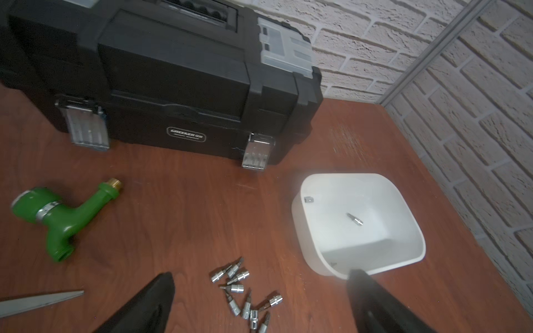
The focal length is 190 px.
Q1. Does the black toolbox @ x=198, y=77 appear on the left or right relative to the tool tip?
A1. left

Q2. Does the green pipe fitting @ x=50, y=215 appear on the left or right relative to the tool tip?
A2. left

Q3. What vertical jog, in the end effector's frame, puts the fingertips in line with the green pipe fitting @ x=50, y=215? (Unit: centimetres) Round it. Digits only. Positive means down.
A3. 6

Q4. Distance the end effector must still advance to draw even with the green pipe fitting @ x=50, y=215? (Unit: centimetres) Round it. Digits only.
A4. 12

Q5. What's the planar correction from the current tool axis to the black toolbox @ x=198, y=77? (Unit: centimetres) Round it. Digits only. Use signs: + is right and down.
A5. (-8, -8)

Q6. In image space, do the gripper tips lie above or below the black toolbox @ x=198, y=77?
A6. below

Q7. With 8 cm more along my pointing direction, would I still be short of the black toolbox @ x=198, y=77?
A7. yes

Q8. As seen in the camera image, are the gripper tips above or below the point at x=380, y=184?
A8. below

